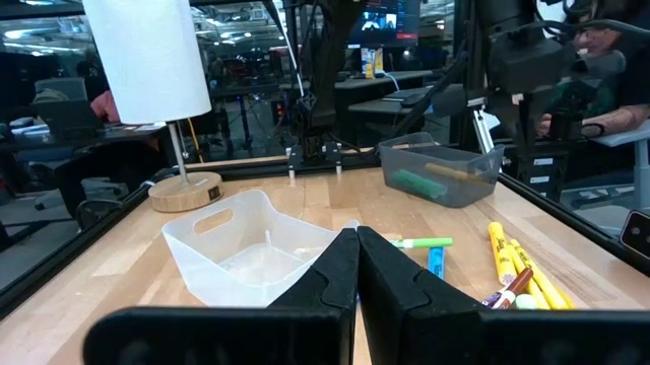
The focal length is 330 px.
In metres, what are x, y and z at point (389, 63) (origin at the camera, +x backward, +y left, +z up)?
(-1.529, -0.288, 0.573)

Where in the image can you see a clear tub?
[249, 248]

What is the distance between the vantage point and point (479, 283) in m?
0.366

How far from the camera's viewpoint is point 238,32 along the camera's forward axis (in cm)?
323.8

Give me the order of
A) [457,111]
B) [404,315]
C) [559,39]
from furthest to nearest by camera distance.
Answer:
1. [457,111]
2. [559,39]
3. [404,315]

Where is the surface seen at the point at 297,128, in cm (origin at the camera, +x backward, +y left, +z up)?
(-74.1, 6.9, 13.0)

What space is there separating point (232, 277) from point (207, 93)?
17.00 inches

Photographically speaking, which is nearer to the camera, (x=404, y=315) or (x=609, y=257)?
(x=404, y=315)

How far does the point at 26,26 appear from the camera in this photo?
319.0cm

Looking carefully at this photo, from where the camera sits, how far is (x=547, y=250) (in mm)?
418

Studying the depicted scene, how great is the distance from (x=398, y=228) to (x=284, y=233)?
174mm

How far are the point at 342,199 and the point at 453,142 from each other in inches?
13.88

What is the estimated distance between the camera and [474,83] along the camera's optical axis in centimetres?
71.0

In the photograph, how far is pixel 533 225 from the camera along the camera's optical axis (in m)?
0.479

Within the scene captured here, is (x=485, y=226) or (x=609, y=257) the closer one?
(x=609, y=257)

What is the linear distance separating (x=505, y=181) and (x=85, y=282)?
2.325 feet

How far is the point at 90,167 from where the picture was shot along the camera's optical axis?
213.1 cm

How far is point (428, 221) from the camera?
1.676 ft
